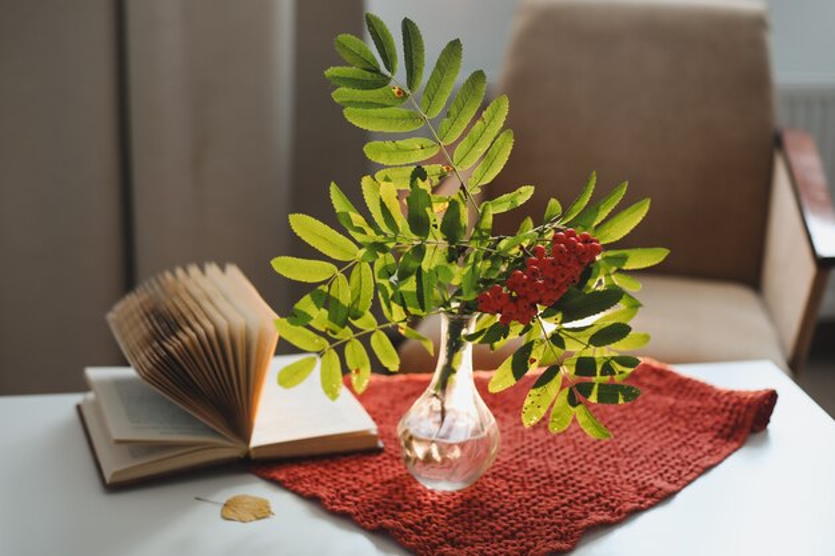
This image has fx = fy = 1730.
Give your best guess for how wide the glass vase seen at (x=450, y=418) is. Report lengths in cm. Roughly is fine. 8 centimeters
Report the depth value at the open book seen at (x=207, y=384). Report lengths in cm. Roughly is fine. 153 centimeters
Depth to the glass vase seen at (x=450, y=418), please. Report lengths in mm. 1479 millimeters
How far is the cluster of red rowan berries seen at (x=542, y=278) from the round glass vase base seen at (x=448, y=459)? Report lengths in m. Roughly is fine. 0.21 meters
